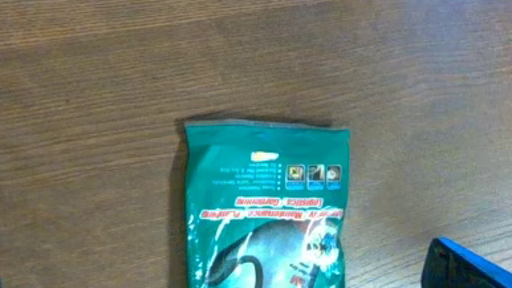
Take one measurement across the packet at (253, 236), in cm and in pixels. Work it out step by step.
True size ~ 12.4 cm
Edge pixels: (187, 236), (338, 236)
Size in the image = 338 - 187 = 151 px
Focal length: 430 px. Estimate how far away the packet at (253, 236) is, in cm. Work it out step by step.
Distance from the camera = focal length * true size / size in the image = 430 * 12.4 / 151 = 35.3 cm
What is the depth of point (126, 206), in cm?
33.1
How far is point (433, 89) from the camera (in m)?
0.402
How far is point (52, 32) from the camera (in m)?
0.327
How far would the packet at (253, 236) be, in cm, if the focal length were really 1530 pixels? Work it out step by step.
Distance from the camera = focal length * true size / size in the image = 1530 * 12.4 / 151 = 125.6 cm
